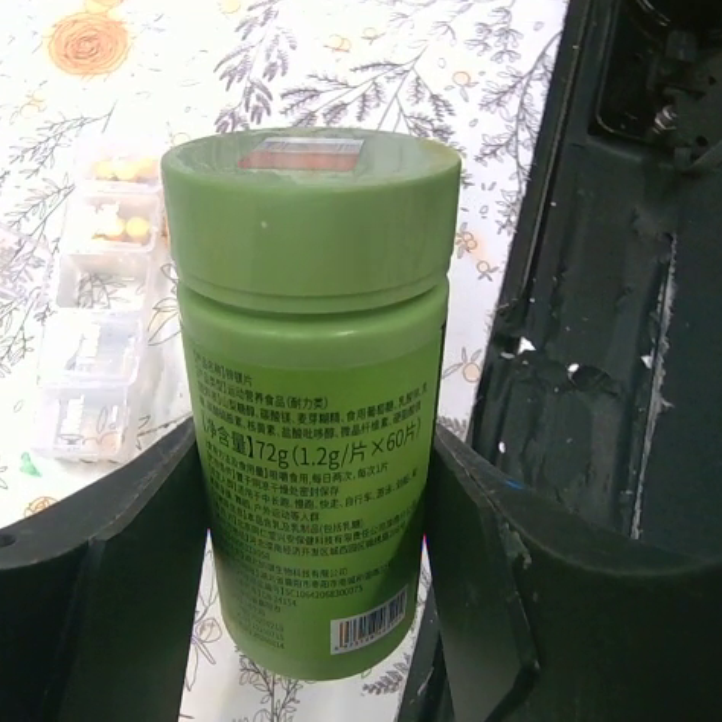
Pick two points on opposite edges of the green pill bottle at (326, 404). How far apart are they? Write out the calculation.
Physical span ≈ 4.4 cm
Edges: (191, 396), (435, 411)
Apparent span = √((435 - 191)² + (411 - 396)²) = 244 px
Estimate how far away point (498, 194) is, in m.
0.291
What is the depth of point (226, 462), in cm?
10.7
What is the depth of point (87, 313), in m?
0.242
